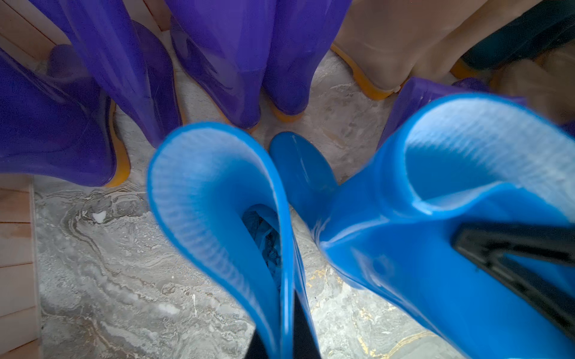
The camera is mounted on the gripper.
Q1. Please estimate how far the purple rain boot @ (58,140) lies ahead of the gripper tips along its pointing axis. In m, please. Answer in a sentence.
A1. The forward offset of the purple rain boot @ (58,140) from the gripper's fingertips along the tool axis is 0.170 metres.

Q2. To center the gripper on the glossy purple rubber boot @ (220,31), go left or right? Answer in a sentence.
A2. The glossy purple rubber boot @ (220,31) lies to the gripper's left.

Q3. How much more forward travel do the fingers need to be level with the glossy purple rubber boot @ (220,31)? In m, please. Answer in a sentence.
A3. Only counting the approach direction, the glossy purple rubber boot @ (220,31) is forward of the fingertip plane by 0.136 metres.

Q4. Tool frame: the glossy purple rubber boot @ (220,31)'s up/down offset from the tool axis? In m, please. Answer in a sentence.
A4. For the arm to point straight at the glossy purple rubber boot @ (220,31), its up/down shift in the gripper's own frame is 0.117 metres up.

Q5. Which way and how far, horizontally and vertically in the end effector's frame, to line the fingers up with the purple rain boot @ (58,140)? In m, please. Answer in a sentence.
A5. The alignment correction needed for the purple rain boot @ (58,140) in the end effector's frame is 0.262 metres left and 0.025 metres up.

